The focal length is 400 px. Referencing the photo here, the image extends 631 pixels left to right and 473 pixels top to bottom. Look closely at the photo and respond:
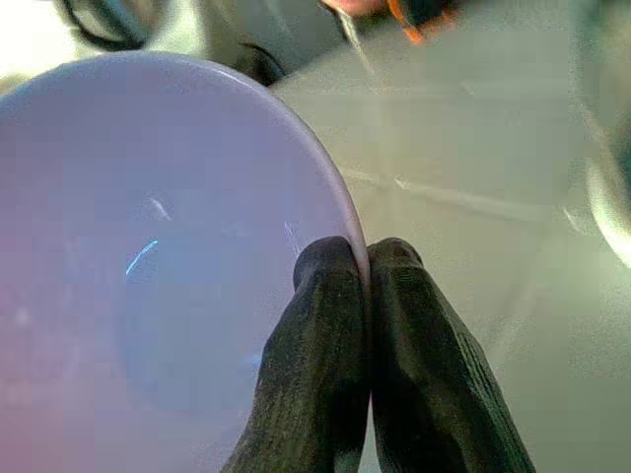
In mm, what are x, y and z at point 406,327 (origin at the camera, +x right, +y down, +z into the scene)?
(15, 15, 64)

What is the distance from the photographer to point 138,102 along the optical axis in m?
0.117

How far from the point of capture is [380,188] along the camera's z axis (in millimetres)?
279

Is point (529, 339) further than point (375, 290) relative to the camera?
Yes

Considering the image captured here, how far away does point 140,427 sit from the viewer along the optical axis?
136 mm

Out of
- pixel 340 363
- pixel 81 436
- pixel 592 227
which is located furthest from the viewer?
pixel 592 227

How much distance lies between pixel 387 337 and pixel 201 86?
8.1 centimetres

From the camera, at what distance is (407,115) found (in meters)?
0.338

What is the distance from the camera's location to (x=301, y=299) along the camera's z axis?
7.0cm

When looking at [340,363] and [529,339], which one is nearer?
[340,363]

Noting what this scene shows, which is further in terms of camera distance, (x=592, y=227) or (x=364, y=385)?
(x=592, y=227)

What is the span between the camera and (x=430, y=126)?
1.010 ft

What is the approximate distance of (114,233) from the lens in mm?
143

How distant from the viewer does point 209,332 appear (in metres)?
0.135

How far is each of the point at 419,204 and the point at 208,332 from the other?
0.519 feet

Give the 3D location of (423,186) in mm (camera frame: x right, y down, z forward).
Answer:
(71, -29, 256)

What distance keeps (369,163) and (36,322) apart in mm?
239

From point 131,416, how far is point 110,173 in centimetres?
8.4

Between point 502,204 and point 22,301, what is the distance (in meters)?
0.219

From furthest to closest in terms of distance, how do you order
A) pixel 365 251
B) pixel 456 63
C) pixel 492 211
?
pixel 456 63 → pixel 492 211 → pixel 365 251

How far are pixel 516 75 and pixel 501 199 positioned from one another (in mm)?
142

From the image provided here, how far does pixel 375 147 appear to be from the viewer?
32.6 centimetres

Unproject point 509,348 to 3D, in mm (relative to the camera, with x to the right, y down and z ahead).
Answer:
(78, 46, 157)
